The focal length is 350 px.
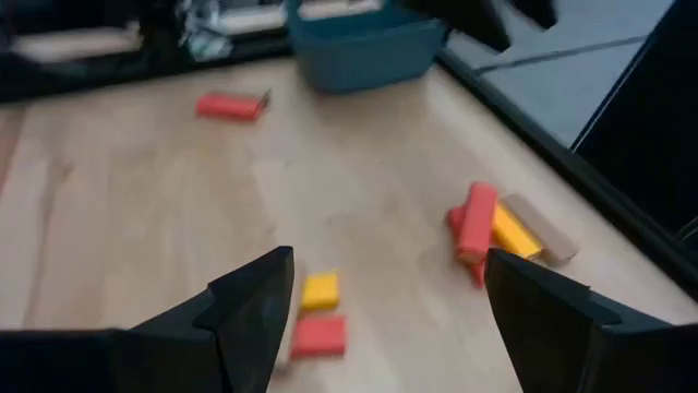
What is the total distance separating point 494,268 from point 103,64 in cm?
55.9

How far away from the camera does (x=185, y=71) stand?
0.49 metres

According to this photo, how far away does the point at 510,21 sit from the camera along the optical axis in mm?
2700

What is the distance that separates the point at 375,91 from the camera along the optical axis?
0.48 meters

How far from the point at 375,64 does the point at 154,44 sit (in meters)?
0.29

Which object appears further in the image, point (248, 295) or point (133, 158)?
point (133, 158)

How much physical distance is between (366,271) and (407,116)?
227mm

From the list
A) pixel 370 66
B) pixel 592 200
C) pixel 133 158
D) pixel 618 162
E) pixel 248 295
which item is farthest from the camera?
pixel 618 162

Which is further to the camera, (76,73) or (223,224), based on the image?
(76,73)

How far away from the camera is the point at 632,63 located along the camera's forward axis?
1237 mm

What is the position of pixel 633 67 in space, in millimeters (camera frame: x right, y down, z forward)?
(998, -464, 1233)

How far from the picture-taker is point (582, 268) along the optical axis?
30.2 cm

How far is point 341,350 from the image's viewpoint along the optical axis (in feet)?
0.80

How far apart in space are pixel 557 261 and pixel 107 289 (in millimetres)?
372

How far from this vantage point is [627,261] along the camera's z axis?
1.007 feet

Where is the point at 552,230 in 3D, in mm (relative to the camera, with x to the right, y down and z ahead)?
(178, 29, 310)

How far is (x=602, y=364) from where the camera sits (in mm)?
59

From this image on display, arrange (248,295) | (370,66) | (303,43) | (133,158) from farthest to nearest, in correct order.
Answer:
(370,66) → (303,43) → (133,158) → (248,295)

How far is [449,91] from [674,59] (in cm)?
112.0

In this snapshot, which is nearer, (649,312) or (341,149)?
(649,312)

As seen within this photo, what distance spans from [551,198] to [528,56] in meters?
2.39

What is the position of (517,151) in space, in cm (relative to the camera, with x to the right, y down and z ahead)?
(19.0, -5.4, 40.1)

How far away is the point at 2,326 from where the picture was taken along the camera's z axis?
10.21 inches
